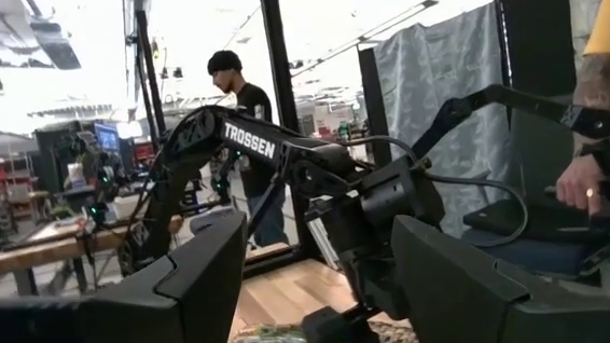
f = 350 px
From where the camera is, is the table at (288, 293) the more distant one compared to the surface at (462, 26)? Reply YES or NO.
NO
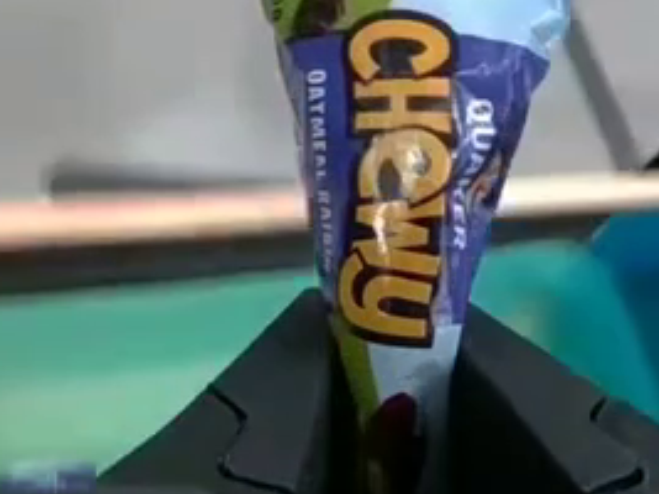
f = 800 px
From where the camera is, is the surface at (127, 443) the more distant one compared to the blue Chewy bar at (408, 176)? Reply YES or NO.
YES
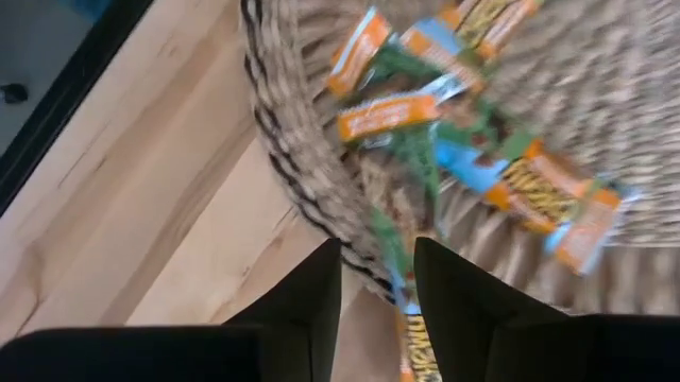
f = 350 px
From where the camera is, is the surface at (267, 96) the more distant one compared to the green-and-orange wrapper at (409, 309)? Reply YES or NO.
YES
